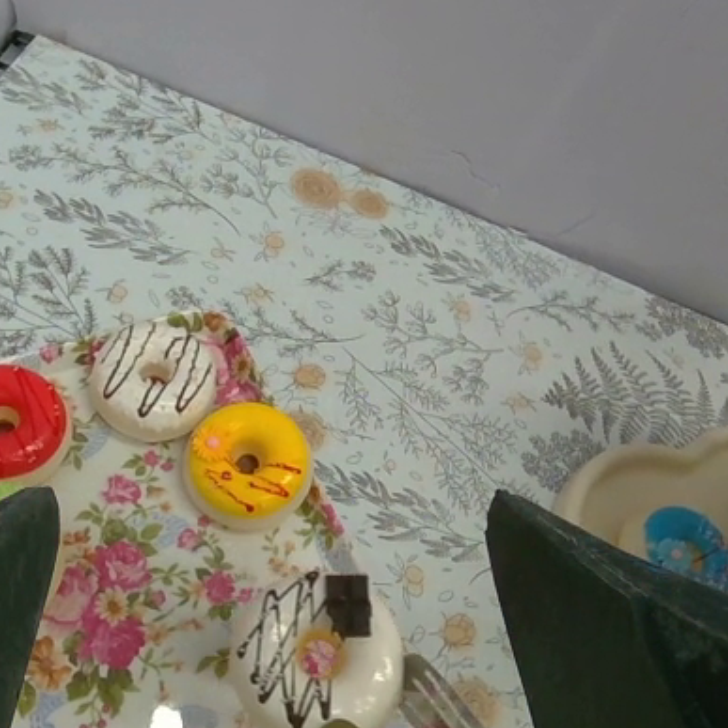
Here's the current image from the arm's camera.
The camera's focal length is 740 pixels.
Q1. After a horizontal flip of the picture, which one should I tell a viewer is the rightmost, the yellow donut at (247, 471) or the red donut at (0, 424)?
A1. the red donut

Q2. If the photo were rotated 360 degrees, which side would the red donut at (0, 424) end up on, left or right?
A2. left

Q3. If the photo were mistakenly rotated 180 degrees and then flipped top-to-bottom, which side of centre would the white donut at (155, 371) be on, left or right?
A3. right

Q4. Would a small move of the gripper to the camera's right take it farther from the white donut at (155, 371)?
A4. yes

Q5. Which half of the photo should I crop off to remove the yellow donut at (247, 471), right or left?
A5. left

